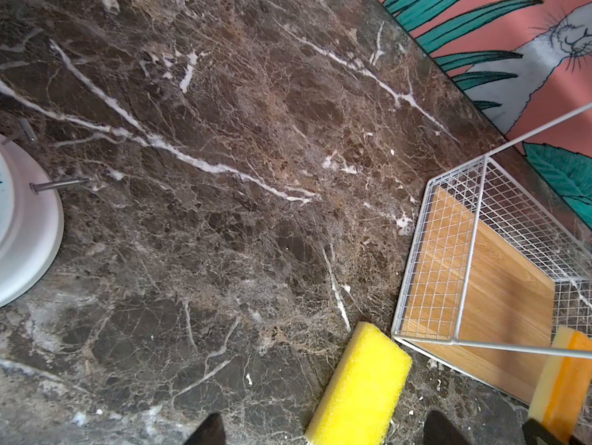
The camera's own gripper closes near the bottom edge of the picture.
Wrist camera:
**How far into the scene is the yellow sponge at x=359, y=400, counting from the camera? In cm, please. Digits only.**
28.4

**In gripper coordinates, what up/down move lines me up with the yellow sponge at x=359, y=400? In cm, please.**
down by 15.4

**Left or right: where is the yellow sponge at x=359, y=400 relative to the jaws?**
right

